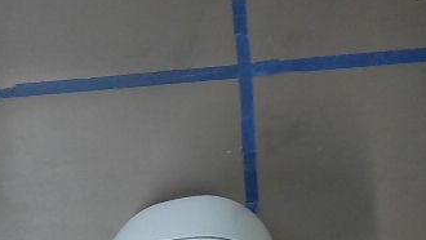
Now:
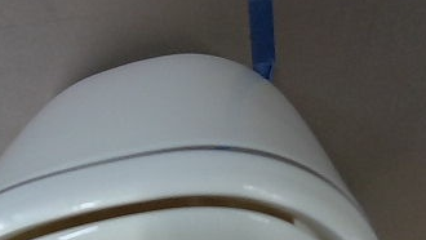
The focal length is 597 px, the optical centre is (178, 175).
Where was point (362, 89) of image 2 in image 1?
[308, 220]
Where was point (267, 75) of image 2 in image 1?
[253, 209]
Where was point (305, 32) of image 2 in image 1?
[275, 187]
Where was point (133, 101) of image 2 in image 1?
[180, 219]
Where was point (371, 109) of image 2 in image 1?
[313, 231]
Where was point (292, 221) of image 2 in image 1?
out of view
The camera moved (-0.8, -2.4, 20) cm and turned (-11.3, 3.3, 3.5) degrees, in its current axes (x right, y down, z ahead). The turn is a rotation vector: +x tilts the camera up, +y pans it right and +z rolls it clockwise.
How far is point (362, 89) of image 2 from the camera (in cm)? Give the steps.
Match in image 1: (308, 220)
Lens distortion: small
Without the rotation = (308, 220) rotated by (11.3, -3.3, -3.5) degrees = (272, 95)
Disparity in x = 272 - 362 = -90 px
Pixels from centre = 272 - 178 = 94 px
Depth = (focal length × move right - pixels from centre × move ahead) / disparity = (597 × (-0.8) - 94 × 20) / (-90) = (-477.6 - 1880) / (-90) = -2357.6 / (-90) = 26.2 cm
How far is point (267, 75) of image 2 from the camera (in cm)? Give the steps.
Match in image 1: (253, 209)
Lens distortion: small
Without the rotation = (253, 209) rotated by (11.3, -3.3, -3.5) degrees = (217, 87)
Disparity in x = 217 - 267 = -50 px
Pixels from centre = 217 - 178 = 39 px
Depth = (focal length × move right - pixels from centre × move ahead) / disparity = (597 × (-0.8) - 39 × 20) / (-50) = (-477.6 - 780) / (-50) = -1257.6 / (-50) = 25.2 cm
